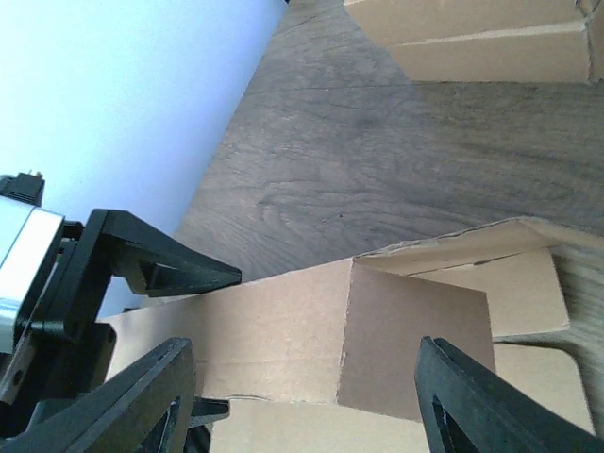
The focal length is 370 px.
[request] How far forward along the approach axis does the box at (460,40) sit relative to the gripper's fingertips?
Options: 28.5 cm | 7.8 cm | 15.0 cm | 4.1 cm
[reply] 28.5 cm
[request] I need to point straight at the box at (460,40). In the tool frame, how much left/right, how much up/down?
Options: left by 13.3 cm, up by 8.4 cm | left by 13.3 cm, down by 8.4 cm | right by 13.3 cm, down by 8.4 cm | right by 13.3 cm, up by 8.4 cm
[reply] right by 13.3 cm, up by 8.4 cm
